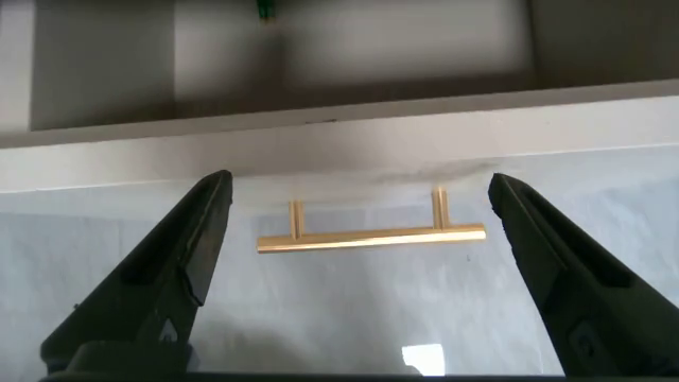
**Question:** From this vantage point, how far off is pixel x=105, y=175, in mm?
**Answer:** It's 123 millimetres away.

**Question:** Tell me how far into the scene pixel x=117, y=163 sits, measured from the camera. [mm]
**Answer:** I'd say 122 millimetres.

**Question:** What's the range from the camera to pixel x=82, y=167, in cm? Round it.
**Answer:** About 12 centimetres.

